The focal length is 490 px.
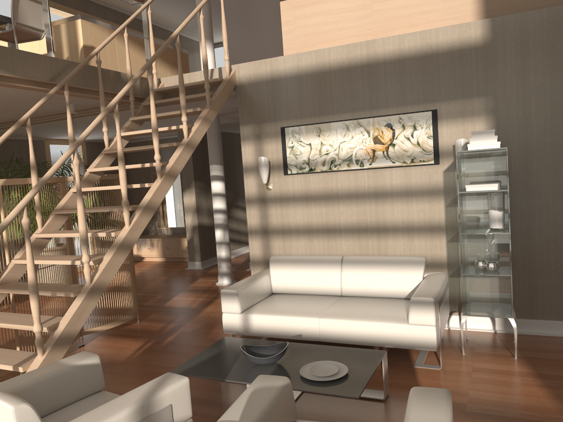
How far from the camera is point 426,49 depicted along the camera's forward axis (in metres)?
4.33

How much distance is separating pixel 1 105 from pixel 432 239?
4734 millimetres

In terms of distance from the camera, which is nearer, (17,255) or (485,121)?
(17,255)

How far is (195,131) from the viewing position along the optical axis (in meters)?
4.43

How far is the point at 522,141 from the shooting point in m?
4.09

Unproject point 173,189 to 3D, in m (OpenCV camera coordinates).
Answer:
(-2.14, -0.42, 9.68)

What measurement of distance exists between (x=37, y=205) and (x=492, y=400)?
3.67m

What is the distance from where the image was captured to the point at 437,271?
4.48m

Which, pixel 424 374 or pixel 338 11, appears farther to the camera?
pixel 338 11

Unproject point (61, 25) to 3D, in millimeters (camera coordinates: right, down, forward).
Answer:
(-2741, -2317, 6069)

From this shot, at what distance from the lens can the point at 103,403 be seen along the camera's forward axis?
8.39 ft

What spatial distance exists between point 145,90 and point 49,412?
3.80 metres

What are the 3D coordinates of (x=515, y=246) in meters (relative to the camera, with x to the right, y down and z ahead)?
(2.01, 0.31, 4.20)

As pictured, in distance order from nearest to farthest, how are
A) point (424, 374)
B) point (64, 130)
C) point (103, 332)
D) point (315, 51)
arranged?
point (424, 374), point (315, 51), point (103, 332), point (64, 130)

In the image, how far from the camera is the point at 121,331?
512 centimetres

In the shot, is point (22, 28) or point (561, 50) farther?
point (22, 28)

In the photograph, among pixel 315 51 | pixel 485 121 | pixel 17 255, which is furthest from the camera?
pixel 315 51

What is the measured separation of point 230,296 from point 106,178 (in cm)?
186

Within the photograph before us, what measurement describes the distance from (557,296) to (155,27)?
9.96 metres

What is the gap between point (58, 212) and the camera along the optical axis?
4.07 meters

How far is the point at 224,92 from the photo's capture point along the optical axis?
4.92 m

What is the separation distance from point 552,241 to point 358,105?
206 cm

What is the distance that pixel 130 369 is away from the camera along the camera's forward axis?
4.04 m
